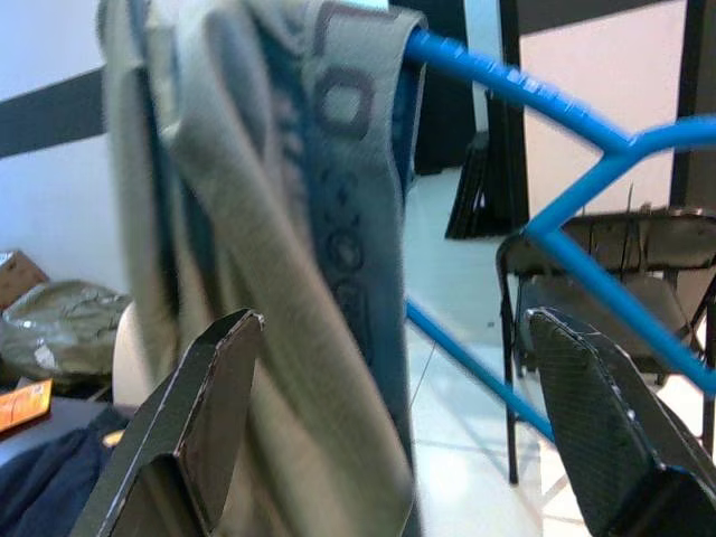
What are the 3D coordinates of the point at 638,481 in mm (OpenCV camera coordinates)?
(42, 33, 68)

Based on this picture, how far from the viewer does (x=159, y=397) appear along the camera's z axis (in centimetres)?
7.6

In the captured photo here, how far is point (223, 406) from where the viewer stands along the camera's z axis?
0.08 meters

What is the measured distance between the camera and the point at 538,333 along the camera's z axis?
10.5 cm

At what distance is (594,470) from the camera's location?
7.9 cm

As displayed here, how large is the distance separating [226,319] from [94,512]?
0.04m

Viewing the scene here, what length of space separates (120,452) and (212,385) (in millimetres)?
17

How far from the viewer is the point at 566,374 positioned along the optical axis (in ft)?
0.30

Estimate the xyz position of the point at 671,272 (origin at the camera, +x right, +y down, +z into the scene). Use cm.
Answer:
(66.4, 1.7, 96.0)

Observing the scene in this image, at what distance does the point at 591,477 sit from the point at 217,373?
2.72 inches

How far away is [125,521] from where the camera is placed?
62 millimetres

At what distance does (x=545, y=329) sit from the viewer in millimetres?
102

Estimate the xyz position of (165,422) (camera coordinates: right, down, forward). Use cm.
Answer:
(-3.1, 2.5, 7.1)

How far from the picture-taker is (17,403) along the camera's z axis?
28.33 inches

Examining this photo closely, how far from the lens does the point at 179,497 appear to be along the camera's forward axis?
0.226ft
